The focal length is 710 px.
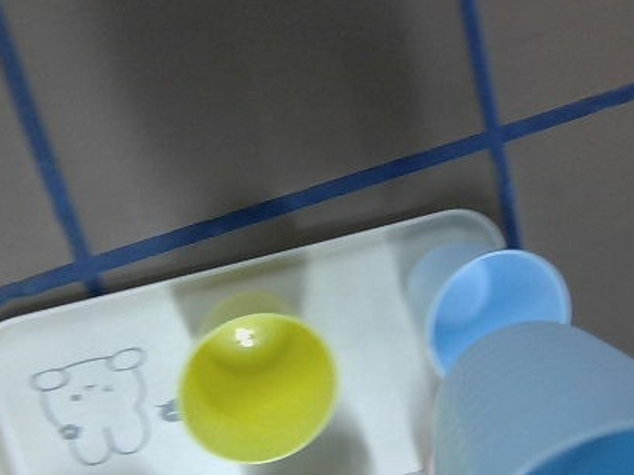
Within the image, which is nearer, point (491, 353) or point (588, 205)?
point (491, 353)

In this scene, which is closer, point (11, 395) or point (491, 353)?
point (491, 353)

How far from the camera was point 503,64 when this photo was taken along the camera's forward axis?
1.453 ft

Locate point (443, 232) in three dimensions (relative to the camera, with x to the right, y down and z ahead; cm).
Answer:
(8.1, -0.4, 45.3)

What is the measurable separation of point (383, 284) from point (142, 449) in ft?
0.57

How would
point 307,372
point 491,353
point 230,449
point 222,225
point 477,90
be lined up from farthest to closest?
1. point 477,90
2. point 222,225
3. point 307,372
4. point 230,449
5. point 491,353

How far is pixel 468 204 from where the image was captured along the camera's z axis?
0.49 m

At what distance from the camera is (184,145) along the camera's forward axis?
41.5 centimetres

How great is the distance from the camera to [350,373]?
0.45m

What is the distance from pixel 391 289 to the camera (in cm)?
44.8

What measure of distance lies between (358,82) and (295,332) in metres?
0.16

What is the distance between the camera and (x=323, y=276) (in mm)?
433

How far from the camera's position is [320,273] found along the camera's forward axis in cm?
43.2

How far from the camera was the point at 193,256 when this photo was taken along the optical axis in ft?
1.39

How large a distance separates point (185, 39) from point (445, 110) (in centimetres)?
17.1

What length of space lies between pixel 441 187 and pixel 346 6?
0.431 feet

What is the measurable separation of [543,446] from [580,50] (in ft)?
1.27

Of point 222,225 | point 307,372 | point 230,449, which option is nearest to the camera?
point 230,449

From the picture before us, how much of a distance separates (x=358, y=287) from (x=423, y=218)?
0.197ft

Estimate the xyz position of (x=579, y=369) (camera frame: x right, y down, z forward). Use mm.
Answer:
(61, 31, 160)

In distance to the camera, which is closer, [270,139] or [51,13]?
[51,13]

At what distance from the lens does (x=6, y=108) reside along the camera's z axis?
38.4cm

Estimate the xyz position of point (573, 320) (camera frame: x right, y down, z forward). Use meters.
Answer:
(0.185, 0.059, 0.498)
